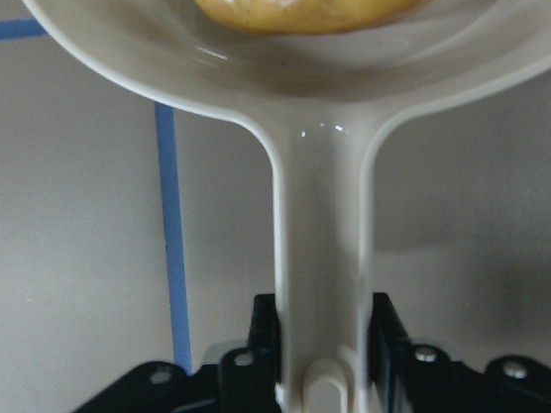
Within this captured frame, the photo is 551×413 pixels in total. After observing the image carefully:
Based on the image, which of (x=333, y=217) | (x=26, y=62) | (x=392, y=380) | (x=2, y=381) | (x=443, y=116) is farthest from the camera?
(x=2, y=381)

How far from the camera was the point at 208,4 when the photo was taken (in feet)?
0.507

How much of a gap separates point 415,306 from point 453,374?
0.128 metres

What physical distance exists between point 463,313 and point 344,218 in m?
0.117

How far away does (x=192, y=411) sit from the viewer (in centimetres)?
10.2

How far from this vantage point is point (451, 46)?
0.172 metres

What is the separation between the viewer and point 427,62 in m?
0.173

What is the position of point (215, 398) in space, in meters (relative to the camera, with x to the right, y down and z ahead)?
(-0.011, 0.036, 0.087)

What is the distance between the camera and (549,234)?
212 millimetres

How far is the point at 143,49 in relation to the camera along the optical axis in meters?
0.165

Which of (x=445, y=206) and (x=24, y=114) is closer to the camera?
(x=445, y=206)

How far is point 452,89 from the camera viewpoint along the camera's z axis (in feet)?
0.448

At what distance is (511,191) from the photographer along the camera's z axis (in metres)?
0.213

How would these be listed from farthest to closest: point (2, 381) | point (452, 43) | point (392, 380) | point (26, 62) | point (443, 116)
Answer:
point (2, 381) → point (26, 62) → point (443, 116) → point (452, 43) → point (392, 380)

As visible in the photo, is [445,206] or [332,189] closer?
[332,189]

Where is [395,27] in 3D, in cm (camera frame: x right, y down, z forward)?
(4.6, -6.8, 17.5)

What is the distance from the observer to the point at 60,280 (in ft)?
0.853

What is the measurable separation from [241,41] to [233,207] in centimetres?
8.6

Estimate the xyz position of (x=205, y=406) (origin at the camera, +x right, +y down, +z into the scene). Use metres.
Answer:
(-0.015, 0.044, 0.103)

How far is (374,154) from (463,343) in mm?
137

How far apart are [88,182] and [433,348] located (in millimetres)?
201

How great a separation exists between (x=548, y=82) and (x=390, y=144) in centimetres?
7.4

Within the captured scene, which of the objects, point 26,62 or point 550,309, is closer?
point 550,309
